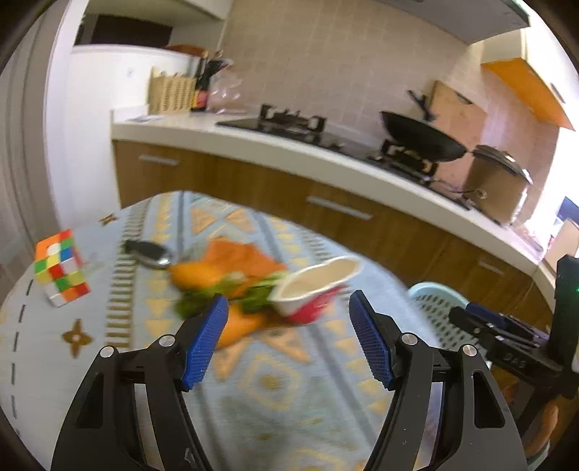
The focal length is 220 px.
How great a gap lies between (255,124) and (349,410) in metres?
0.65

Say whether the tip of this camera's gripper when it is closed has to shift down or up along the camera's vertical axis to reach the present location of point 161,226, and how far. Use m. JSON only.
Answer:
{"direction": "up", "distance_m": 0.055}

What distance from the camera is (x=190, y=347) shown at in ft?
0.23

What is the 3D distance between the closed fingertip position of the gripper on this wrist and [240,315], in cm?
7.7

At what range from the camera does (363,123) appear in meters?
0.85

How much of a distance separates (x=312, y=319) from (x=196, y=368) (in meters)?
0.16

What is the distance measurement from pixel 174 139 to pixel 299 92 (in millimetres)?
641

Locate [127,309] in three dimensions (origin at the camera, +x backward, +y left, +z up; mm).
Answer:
(-178, 169, -73)

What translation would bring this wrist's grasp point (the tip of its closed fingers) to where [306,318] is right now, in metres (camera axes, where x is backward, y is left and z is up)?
(-0.081, -0.017, -0.044)

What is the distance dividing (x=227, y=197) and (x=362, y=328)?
0.48 metres

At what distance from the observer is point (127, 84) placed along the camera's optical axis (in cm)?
41.8

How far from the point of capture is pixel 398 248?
0.49 m

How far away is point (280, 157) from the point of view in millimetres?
431

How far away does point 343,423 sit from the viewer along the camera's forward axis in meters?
0.15

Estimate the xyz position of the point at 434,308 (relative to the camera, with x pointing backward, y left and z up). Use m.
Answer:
(-0.462, -0.371, -0.174)

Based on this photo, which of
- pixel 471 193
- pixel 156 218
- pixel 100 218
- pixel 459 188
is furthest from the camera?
pixel 459 188

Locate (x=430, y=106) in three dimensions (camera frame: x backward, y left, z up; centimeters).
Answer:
(-69.4, -61.3, 58.0)

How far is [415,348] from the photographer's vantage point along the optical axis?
0.07m

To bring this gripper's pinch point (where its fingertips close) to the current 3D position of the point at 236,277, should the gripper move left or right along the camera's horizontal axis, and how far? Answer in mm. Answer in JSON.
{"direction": "left", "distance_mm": 46}

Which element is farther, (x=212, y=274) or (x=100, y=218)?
(x=100, y=218)

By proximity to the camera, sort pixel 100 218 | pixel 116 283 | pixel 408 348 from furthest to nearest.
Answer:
pixel 100 218, pixel 116 283, pixel 408 348

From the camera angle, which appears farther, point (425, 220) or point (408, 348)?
point (425, 220)

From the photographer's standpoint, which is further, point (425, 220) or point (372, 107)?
point (372, 107)

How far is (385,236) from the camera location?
48.5 centimetres

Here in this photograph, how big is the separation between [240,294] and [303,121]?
2.095ft

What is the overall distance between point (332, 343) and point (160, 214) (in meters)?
0.31

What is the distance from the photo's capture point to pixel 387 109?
2.576ft
